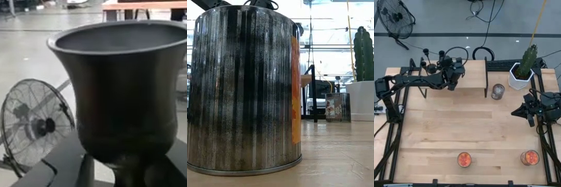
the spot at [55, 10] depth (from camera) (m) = 5.68
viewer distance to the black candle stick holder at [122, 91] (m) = 0.07
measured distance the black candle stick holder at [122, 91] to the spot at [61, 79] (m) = 3.14
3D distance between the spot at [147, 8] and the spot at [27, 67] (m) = 1.82
